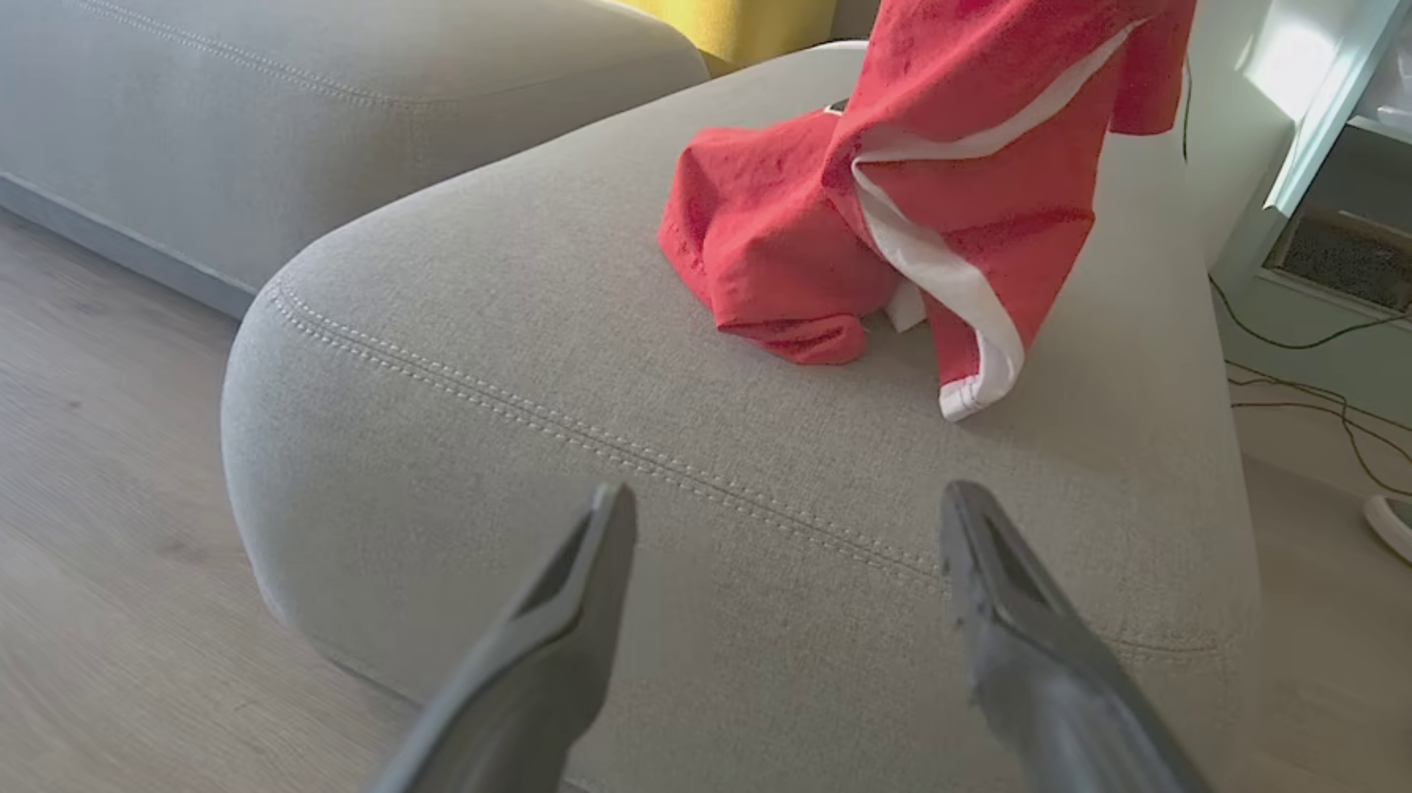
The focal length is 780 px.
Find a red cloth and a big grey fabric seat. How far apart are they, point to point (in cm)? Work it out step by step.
Red cloth: pixel (928, 187), depth ≈ 32.2 cm
Big grey fabric seat: pixel (486, 364), depth ≈ 36.7 cm
Gap across the image ≈ 21.4 cm
Depth gap = 36.7 - 32.2 = 4.5 cm
Total distance = √(gap across the image² + depth gap²) = √(21.4² + 4.5²) = 21.9 cm
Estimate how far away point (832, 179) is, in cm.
32.6
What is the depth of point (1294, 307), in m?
1.292
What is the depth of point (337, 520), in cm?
39.8
